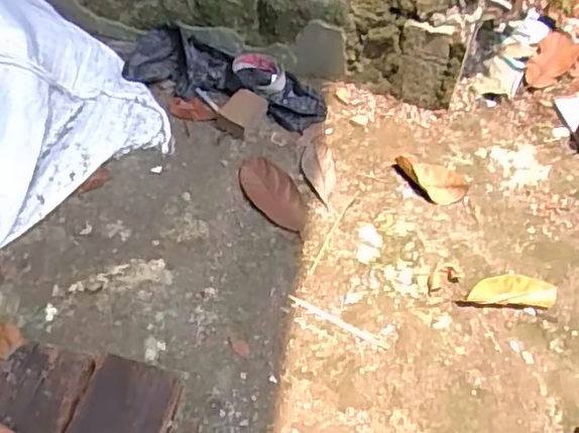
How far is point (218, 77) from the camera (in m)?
0.96
